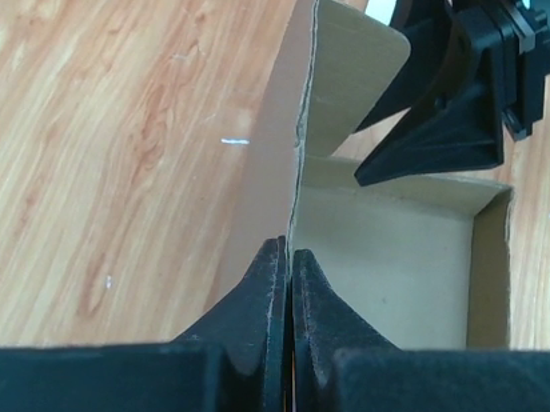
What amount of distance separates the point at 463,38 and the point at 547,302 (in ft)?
0.925

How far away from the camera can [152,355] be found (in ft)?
0.114

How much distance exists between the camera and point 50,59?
484mm

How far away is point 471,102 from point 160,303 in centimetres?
27.9

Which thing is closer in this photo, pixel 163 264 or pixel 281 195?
pixel 281 195

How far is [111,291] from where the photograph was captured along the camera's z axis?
417 mm

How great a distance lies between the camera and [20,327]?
40.9 cm

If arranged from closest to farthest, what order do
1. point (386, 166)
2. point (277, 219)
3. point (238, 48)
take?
point (277, 219) < point (386, 166) < point (238, 48)

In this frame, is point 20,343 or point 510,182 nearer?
point 20,343

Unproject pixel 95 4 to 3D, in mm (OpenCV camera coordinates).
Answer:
(-174, -196, 502)

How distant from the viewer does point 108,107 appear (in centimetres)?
46.7

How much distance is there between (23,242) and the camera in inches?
16.93

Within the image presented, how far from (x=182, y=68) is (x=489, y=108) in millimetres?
311

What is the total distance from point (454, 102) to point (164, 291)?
0.272m

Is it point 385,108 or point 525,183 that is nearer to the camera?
point 385,108

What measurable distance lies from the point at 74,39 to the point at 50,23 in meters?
0.032

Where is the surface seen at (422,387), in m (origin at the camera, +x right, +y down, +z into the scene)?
(0.009, 0.011, 0.033)

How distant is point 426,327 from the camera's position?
0.404 m

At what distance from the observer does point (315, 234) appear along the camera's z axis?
0.423 meters

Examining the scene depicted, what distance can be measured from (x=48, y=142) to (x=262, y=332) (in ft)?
1.404

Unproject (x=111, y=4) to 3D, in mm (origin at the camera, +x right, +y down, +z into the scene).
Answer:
(-159, -196, 502)

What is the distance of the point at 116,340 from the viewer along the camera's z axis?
40.5cm

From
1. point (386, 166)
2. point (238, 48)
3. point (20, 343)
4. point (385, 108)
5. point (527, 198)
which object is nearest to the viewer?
point (386, 166)
